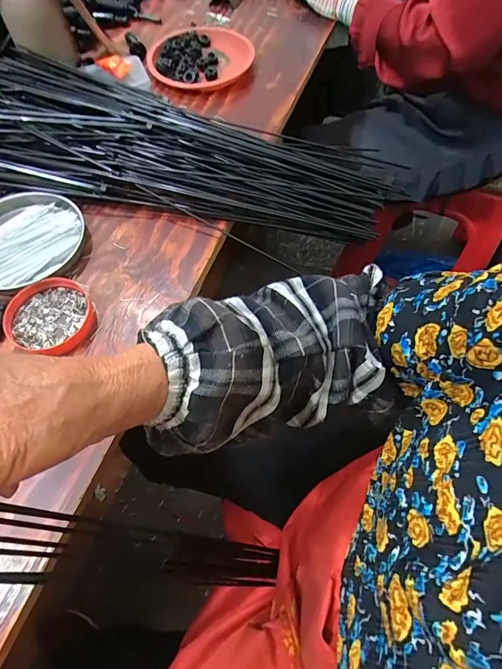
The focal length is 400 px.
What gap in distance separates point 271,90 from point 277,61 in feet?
0.206

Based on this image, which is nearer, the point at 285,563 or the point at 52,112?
the point at 285,563

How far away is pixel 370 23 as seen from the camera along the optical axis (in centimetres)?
61.3

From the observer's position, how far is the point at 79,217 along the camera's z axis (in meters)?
0.448

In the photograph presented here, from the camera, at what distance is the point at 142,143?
46.9 cm

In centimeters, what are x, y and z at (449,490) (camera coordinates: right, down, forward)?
(10.9, 8.5, 21.8)

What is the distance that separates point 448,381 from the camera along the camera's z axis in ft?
0.764

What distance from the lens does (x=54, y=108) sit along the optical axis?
0.479 metres

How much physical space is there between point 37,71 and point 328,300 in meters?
0.497

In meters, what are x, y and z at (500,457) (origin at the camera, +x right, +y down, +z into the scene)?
(0.123, 0.061, 0.197)

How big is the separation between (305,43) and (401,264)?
0.891 metres

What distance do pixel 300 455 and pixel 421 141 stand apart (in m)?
0.630

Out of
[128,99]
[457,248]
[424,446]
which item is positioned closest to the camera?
[424,446]

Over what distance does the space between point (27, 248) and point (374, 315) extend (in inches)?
14.82

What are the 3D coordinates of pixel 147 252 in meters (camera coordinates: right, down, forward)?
(-0.114, -0.091, 0.438)

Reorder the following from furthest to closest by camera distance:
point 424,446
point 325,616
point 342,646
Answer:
point 325,616, point 342,646, point 424,446

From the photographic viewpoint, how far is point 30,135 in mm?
464

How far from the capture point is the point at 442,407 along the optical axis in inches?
9.85

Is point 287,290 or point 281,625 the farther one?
point 281,625

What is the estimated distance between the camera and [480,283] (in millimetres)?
227

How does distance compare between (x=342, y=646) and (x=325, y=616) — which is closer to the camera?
(x=342, y=646)

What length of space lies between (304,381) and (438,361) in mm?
88

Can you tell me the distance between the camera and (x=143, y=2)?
711mm
